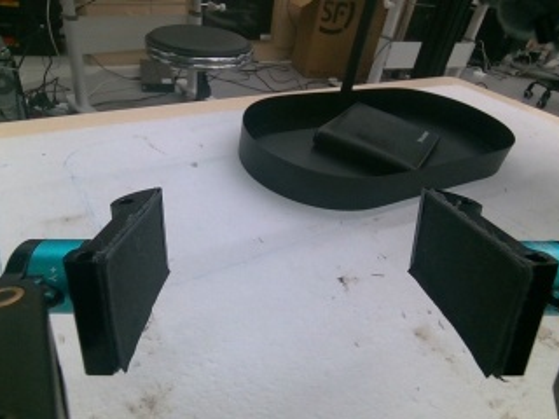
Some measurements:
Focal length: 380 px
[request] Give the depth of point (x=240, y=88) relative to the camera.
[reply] Approximately 2263 mm
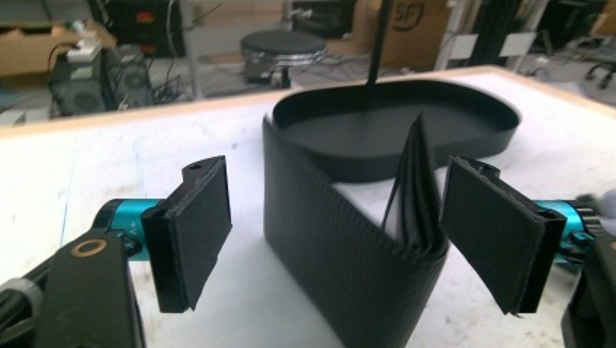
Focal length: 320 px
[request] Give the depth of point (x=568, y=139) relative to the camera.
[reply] Approximately 387 mm
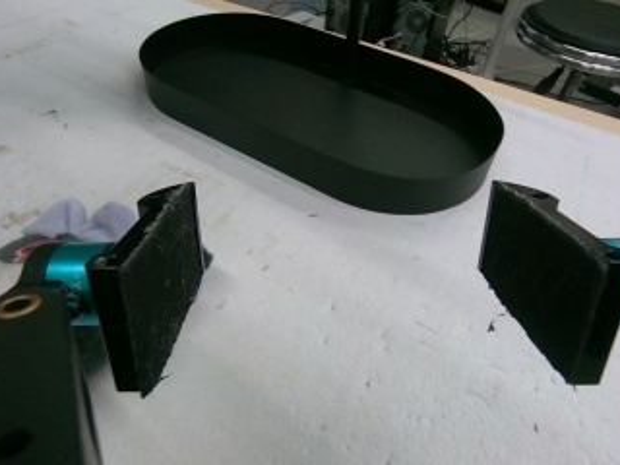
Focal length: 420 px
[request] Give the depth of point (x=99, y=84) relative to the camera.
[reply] Approximately 351 mm
